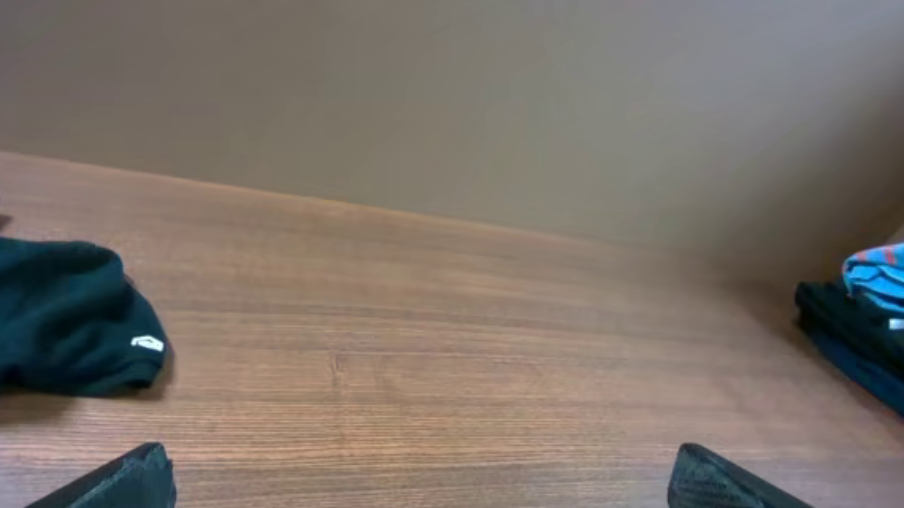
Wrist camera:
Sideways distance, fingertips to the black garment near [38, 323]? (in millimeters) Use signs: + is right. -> -212
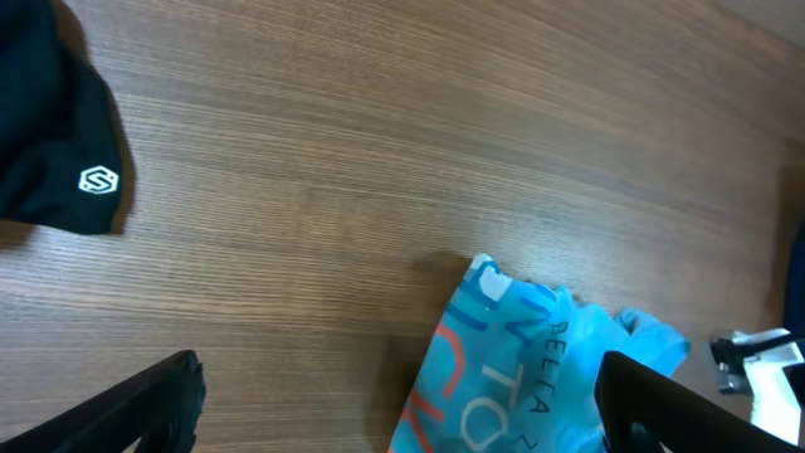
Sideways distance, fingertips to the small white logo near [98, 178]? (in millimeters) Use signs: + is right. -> -180
